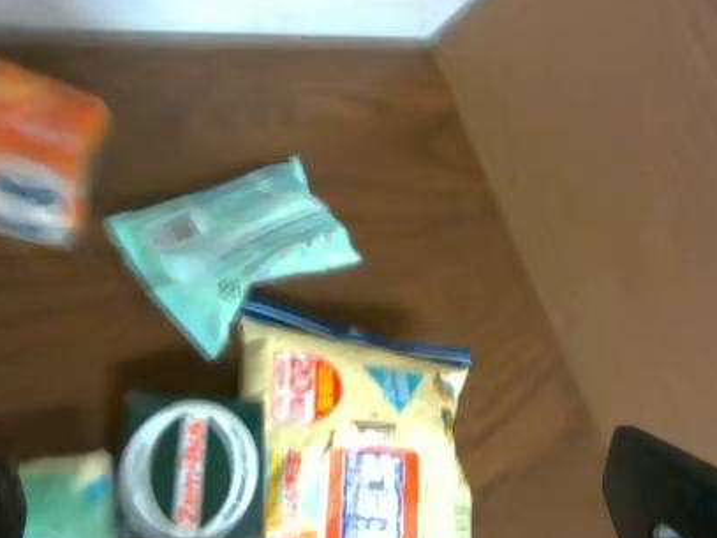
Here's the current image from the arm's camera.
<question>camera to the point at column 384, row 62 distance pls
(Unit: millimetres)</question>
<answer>479 mm</answer>
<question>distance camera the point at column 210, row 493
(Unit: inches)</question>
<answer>9.5 in</answer>
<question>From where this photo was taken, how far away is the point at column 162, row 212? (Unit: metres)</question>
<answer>0.295 m</answer>
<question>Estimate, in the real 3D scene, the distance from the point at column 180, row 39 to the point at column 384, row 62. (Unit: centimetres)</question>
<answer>18.4 cm</answer>
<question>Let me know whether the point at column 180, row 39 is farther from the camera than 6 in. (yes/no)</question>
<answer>yes</answer>
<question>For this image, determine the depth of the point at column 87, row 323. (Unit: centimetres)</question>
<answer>26.4 cm</answer>
